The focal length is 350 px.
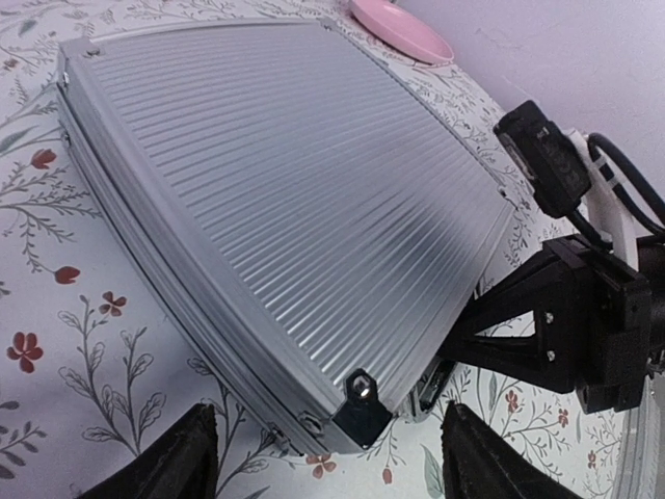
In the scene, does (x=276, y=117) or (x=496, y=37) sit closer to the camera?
(x=276, y=117)

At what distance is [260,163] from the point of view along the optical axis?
12.7cm

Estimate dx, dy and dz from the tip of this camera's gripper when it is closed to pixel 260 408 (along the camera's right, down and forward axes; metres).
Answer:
(-0.026, 0.008, 0.026)

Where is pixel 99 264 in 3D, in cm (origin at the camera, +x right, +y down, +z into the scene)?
(-10.4, 0.9, 13.8)

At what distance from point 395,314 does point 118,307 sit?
0.375 feet

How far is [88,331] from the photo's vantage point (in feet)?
0.40

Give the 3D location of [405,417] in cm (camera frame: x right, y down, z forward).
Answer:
(4.0, 8.9, 16.6)

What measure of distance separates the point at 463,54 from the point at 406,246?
66.3cm

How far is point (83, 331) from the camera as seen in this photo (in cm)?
12.0

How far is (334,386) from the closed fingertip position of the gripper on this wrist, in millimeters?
12

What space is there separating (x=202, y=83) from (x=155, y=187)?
63mm

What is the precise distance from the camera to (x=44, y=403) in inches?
3.82

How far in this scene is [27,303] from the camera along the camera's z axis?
112 mm

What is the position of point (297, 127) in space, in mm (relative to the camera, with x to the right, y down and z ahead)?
(-14, -51, 148)

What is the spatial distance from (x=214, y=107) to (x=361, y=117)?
0.255 feet

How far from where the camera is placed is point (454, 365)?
188mm

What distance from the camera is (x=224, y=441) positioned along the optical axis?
125 mm

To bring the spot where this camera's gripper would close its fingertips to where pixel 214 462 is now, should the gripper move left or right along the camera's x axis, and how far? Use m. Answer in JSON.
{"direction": "left", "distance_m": 0.034}

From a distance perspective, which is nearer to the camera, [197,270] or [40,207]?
[197,270]

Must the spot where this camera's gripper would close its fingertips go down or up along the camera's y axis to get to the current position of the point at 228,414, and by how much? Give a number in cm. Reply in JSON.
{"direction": "down", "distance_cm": 1.8}

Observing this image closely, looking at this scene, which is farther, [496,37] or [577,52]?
[496,37]

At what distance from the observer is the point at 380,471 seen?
0.14m

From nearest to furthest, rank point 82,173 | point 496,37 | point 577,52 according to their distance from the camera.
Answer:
point 82,173 → point 577,52 → point 496,37

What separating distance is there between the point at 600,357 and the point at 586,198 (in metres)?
0.07

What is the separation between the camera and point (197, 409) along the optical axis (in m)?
0.09

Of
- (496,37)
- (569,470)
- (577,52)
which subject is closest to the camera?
(569,470)

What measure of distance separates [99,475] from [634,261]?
242 millimetres
